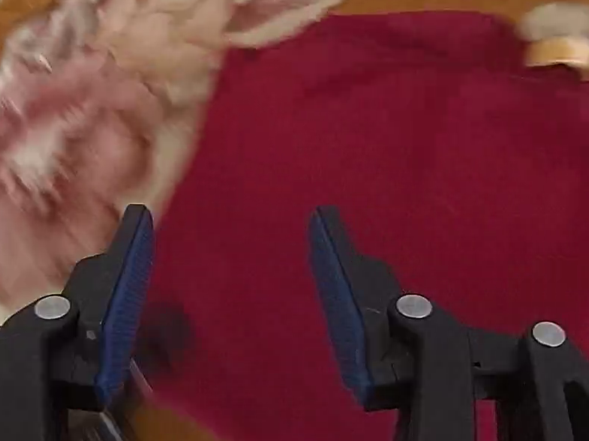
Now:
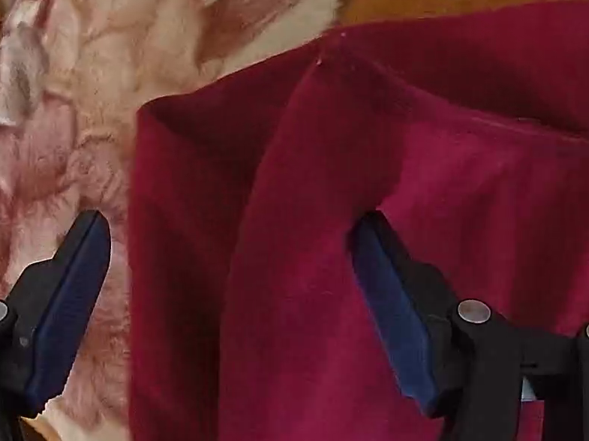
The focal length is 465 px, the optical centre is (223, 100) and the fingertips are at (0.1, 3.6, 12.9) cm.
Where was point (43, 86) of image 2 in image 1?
[86, 42]
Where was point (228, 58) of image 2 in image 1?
[245, 32]
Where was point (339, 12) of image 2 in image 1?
[327, 13]
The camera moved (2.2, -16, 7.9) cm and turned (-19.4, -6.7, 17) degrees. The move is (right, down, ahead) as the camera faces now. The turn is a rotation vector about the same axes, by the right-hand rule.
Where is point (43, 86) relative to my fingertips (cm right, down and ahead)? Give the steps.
Same point in image 1: (86, 42)
Lens distortion: small
Corrected for the turn = (86, 42) rotated by (19.4, 6.7, -17) degrees = (98, -85)
Disparity in y = -85 - 86 = -171 px
Pixels from centre = -85 - 100 = -185 px
Depth = (focal length * move down - pixels from centre * move ahead) / disparity = (465 * (-16) - (-185) * 7.9) / (-171) = (-7440 - (-1461.5)) / (-171) = -5978.5 / (-171) = 35.0 cm
Right of the camera ≈ -14.3 cm
Down from the camera ≈ -1.1 cm
From the fingertips = (right, down, depth) - fingertips = (-14.3, -1.1, 35.0) - (0.1, 3.6, 12.9) = (-14.4, -4.7, 22.1) cm
Would closing now pinch that exact spot? no
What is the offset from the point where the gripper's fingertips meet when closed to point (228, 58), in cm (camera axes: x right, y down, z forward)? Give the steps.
Same point in image 1: (245, 32)
Lens distortion: small
Corrected for the turn = (245, 32) rotated by (19.4, 6.7, -17) degrees = (257, -157)
Disparity in y = -157 - 58 = -215 px
Pixels from centre = -157 - 100 = -257 px
Depth = (focal length * move down - pixels from centre * move ahead) / disparity = (465 * (-16) - (-257) * 7.9) / (-215) = (-7440 - (-2030.3)) / (-215) = -5409.7 / (-215) = 25.2 cm
Right of the camera = (x - centre x) * depth / focal length = (228 - 223) * 25.2 / 465 = 0.3 cm
Down from the camera = (y - centre y) * depth / focal length = (58 - 100) * 25.2 / 465 = -2.3 cm
From the fingertips = (right, down, depth) - fingertips = (0.3, -2.3, 25.2) - (0.1, 3.6, 12.9) = (0.2, -5.9, 12.3) cm
Would closing now pinch that exact spot? no
